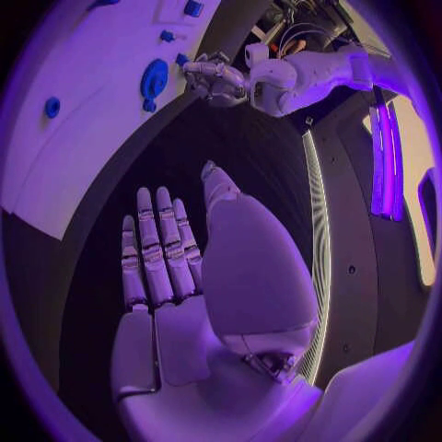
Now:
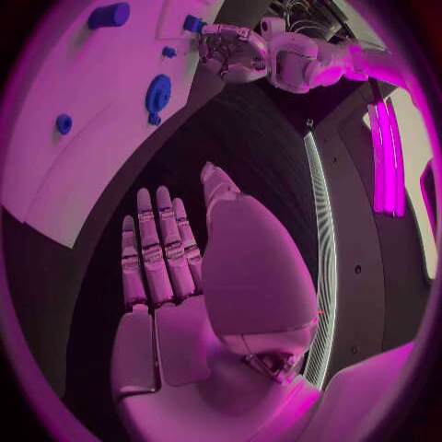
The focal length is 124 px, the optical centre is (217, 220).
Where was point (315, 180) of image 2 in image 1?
[312, 180]
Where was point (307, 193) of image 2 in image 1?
[304, 193]
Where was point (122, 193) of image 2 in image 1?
[115, 183]
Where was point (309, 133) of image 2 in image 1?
[308, 131]
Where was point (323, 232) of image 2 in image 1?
[319, 232]
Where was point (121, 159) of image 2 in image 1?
[113, 147]
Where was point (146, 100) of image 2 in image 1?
[142, 85]
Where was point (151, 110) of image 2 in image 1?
[146, 96]
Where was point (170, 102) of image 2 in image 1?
[167, 89]
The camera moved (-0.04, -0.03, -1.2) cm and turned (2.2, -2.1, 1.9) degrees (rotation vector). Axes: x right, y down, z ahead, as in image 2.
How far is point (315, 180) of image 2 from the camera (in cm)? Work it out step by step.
Match in image 1: (312, 180)
Lens distortion: too large to triangulate
Depth ≈ 146.3 cm
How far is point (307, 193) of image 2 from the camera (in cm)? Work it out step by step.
Match in image 1: (304, 193)
Lens distortion: too large to triangulate
Depth ≈ 131.0 cm
